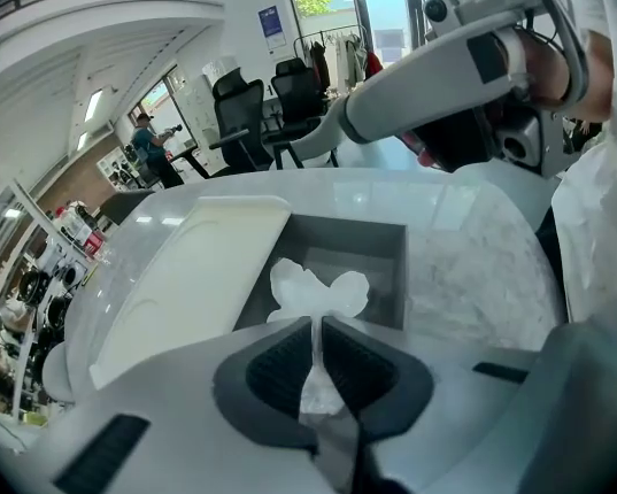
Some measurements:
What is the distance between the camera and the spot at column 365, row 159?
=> Around 1856 millimetres.
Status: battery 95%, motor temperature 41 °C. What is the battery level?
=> 95%.
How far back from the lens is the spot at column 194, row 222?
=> Roughly 186 millimetres.
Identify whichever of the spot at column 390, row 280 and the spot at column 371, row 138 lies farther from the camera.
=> Farther: the spot at column 390, row 280
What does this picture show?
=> A robot gripper is holding a thin white item at an open grey box on a shiny table in a bright indoor workspace.
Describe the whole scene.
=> A gripper with dark jaws holds a crumpled white item over an open grey box on a pale, marbled table, with a flat cream-coloured panel beside the box. Part of a robot arm reaches in from the upper right. Behind the table is a bright room with black office chairs, clothes on a rack and a person standing on the left.
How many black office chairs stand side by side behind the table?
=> Two.
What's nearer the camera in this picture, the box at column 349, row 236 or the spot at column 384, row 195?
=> The nearer one is the box at column 349, row 236.
